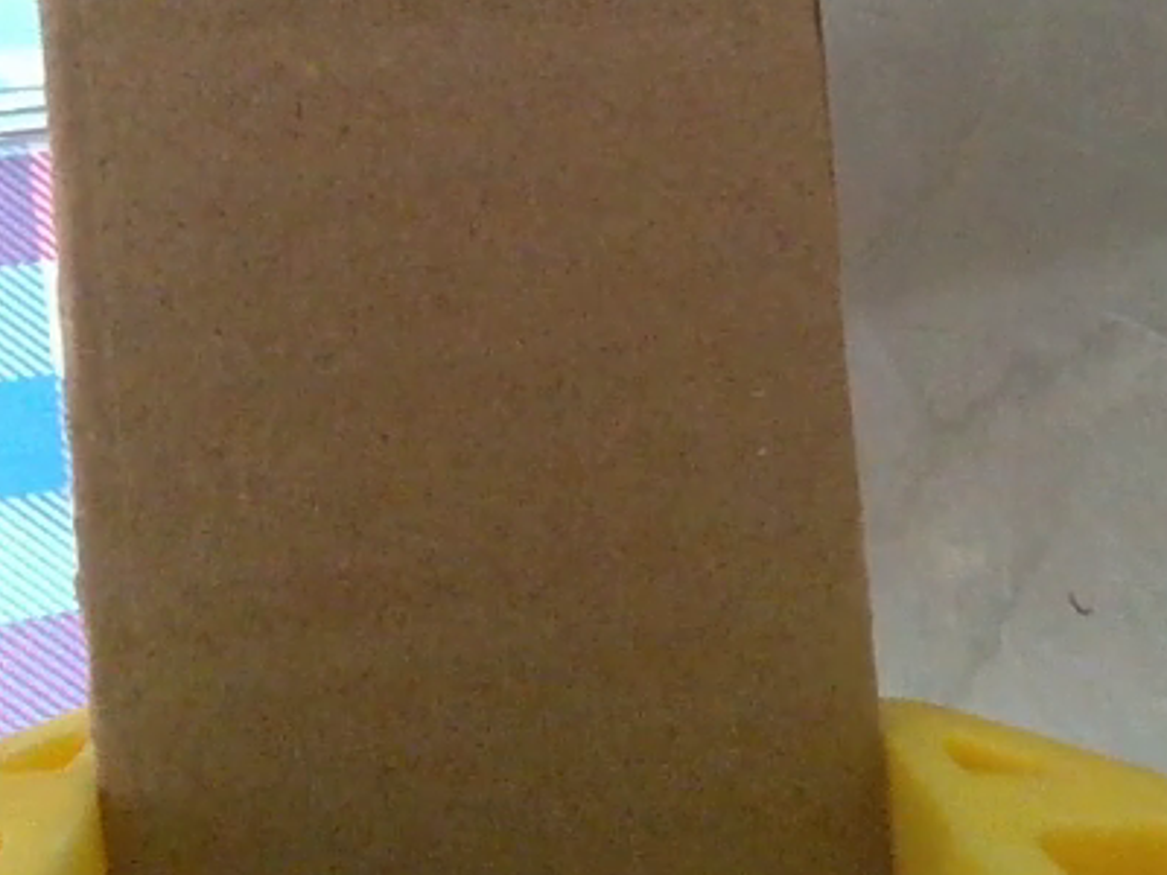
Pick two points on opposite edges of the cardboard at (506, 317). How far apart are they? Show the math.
Actual size: about 5.2 cm
Opposite edges: (71, 349), (837, 294)
Size in the image = sqrt((837 - 71)^2 + (349 - 294)^2) = 768 px
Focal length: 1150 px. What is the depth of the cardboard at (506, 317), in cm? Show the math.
Distance = focal length * actual size / size in the image = 1150 * 5.2 / 768 = 7.8 cm
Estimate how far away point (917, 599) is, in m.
0.237
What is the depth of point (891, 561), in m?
0.245
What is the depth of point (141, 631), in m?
0.075
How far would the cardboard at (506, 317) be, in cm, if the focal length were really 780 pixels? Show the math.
Distance = focal length * actual size / size in the image = 780 * 5.2 / 768 = 5.3 cm
